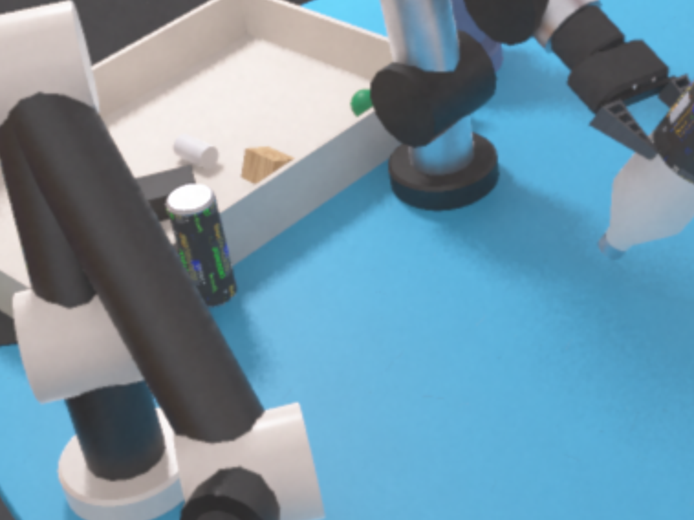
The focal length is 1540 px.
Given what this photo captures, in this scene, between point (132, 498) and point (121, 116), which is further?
point (121, 116)

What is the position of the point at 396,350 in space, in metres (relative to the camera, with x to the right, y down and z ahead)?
(0.052, 0.094, 1.604)

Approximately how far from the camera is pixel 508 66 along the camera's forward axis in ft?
6.671

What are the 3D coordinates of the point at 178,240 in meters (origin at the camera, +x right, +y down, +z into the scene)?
(-0.180, -0.021, 1.653)

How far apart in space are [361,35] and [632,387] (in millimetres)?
707

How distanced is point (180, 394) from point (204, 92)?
0.853 meters

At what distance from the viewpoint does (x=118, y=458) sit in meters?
1.440

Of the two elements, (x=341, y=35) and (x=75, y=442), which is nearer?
(x=75, y=442)

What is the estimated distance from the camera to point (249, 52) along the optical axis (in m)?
2.157

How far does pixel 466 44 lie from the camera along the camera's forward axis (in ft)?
5.717

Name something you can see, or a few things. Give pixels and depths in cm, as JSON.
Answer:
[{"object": "can", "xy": [202, 242], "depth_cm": 164.5}, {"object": "block", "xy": [262, 163], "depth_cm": 184.4}, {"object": "cylinder", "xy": [196, 151], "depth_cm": 191.7}]

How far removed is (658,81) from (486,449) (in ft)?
1.380

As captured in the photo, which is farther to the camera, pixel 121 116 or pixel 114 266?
pixel 121 116

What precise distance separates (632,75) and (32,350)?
64.2cm

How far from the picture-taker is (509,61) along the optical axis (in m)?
2.044

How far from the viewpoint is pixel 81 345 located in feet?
4.429

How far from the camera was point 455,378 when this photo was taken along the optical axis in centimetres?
155.6

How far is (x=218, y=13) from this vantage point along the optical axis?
7.054ft
